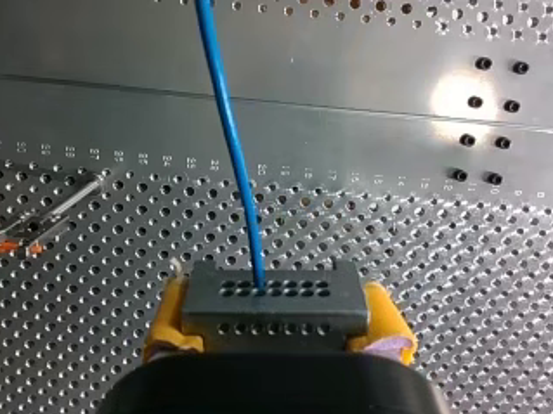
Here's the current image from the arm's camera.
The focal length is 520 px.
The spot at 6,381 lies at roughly four hundred ninety-one millimetres from the camera.
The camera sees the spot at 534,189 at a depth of four hundred fifty-two millimetres.
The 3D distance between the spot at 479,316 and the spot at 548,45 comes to two hundred thirty-eight millimetres.
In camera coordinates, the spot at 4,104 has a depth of four hundred twenty-two millimetres.
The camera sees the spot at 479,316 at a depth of four hundred eighty-five millimetres.
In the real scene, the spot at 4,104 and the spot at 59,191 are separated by eighty-one millimetres, point to point.
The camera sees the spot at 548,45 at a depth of four hundred twenty millimetres.
